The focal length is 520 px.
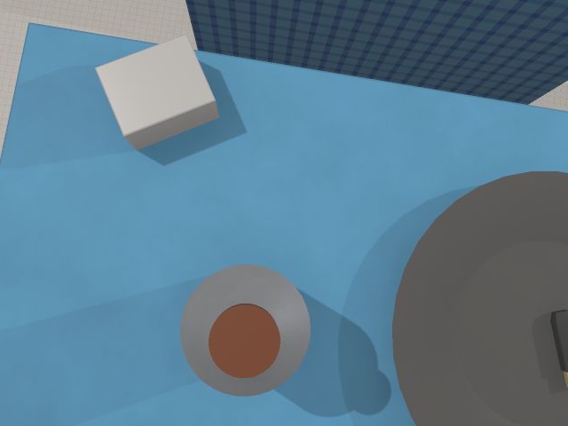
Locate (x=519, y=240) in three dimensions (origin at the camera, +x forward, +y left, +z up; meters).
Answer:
(0.381, -0.174, -0.020)

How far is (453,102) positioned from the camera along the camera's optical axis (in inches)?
15.57

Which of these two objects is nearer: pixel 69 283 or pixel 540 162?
pixel 69 283

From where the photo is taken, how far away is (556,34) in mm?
904

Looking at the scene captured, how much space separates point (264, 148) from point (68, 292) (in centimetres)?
16.8

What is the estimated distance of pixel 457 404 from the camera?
14.20 inches

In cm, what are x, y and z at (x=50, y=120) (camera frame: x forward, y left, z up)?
(37.6, 16.5, 6.6)

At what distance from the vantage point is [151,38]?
1.217 meters

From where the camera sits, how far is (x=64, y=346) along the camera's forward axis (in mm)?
359

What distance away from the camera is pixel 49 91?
0.378 metres

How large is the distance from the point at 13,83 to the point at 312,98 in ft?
3.384

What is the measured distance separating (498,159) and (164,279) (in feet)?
0.859

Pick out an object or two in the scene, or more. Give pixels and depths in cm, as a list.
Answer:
- plate (509, 296): 37.7 cm
- box (158, 92): 34.2 cm
- bottle (245, 330): 22.0 cm

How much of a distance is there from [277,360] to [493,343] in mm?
202

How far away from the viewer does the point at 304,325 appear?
0.860 ft

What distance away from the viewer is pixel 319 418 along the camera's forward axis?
0.364 metres
